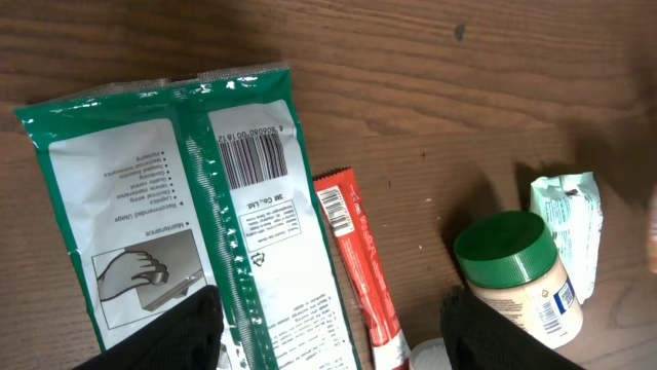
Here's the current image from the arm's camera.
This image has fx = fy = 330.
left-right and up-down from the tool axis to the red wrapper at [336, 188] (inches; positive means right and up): (0.2, -1.2)
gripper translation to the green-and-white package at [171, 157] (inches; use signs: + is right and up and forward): (-3.3, 0.3, 3.8)
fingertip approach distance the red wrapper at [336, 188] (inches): 5.2
